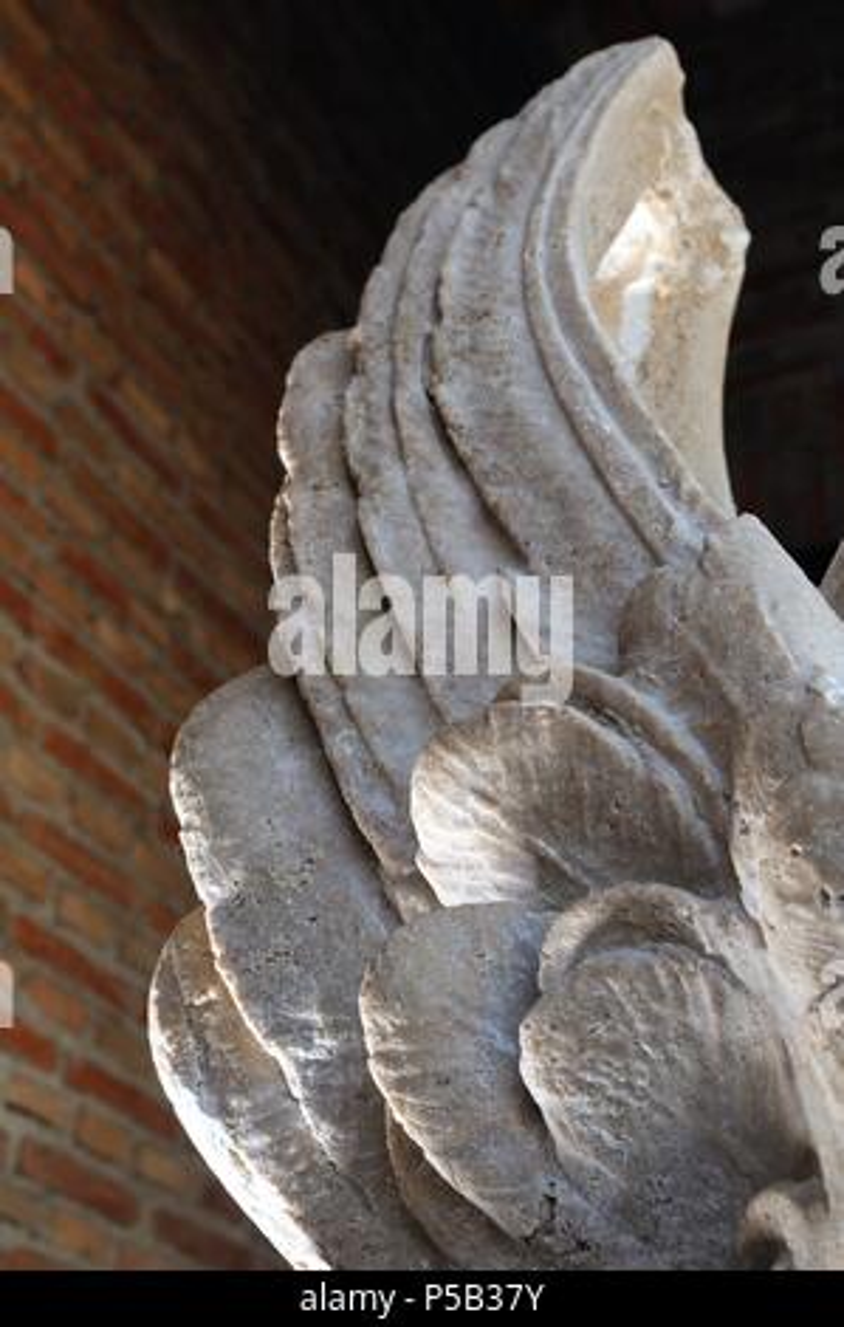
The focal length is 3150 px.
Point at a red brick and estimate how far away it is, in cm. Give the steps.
Position in the image: (77, 859)
Opposite edges: (23, 820), (131, 899)
Size in pixels = √((131 − 23)² + (899 − 820)²) = 134 px
Physical size ≈ 20.0 cm
Distance = focal length × physical size ÷ size in pixels = 3150 × 20.0 ÷ 134 = 470.1 cm
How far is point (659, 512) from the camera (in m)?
2.560
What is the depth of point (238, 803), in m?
2.602
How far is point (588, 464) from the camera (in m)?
2.589
